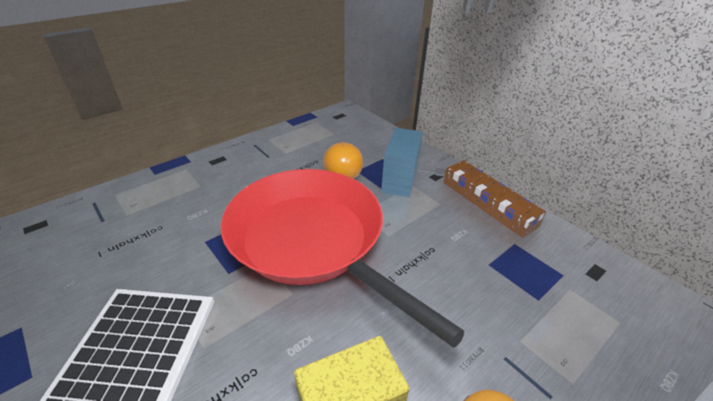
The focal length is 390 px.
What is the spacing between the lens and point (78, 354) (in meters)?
0.442

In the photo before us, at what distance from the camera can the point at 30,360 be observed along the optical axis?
453 mm

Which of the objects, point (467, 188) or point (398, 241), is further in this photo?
point (467, 188)

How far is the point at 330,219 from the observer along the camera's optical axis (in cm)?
64.4

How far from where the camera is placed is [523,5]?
867 millimetres

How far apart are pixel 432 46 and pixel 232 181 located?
702 millimetres

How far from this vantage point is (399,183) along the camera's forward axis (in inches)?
27.07

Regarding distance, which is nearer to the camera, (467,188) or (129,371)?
(129,371)

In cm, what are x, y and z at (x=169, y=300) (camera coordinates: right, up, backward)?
(-23.8, -12.8, -50.1)

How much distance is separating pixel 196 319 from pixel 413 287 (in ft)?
0.936

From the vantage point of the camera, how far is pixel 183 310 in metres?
0.493

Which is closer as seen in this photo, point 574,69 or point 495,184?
point 495,184

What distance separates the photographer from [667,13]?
68.5 centimetres

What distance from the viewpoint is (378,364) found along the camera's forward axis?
0.419 m

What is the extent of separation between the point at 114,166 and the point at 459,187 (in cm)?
176.3

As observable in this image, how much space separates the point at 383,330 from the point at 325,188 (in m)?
0.278

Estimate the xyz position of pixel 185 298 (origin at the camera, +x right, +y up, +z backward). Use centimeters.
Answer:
(-22.2, -12.7, -50.7)

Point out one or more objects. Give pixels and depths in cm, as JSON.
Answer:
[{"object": "block", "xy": [401, 161], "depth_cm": 65.9}, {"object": "pan", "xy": [317, 236], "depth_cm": 61.4}, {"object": "box", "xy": [494, 198], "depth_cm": 64.7}]
